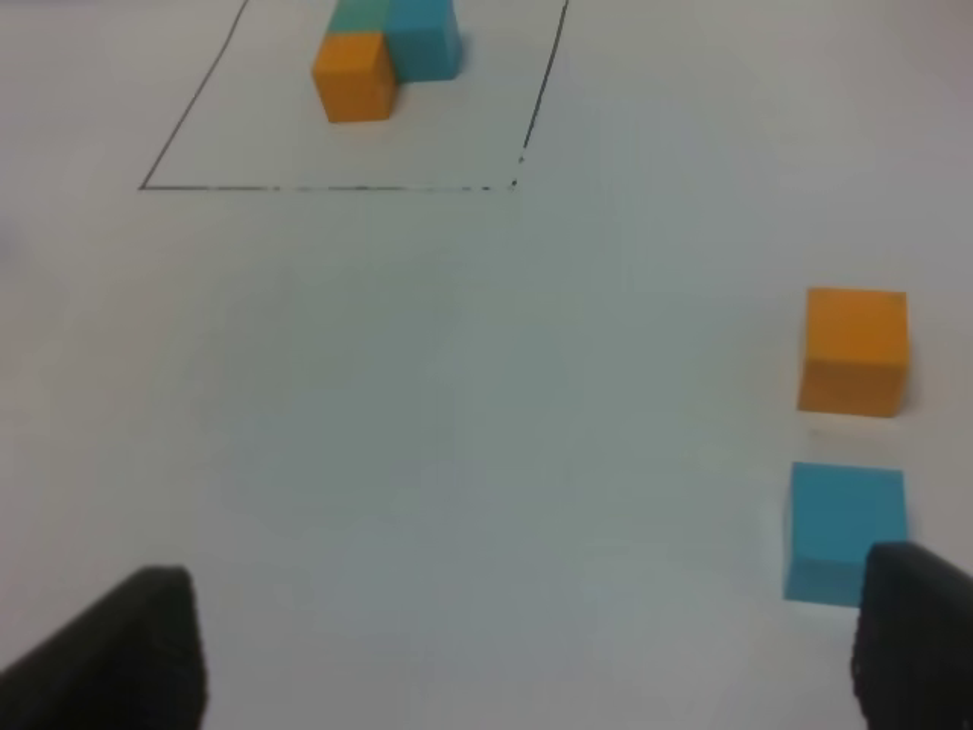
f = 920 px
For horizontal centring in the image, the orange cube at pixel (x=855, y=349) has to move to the left.
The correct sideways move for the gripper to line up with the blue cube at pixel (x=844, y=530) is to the right.
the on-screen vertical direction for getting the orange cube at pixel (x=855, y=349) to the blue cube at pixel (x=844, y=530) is down
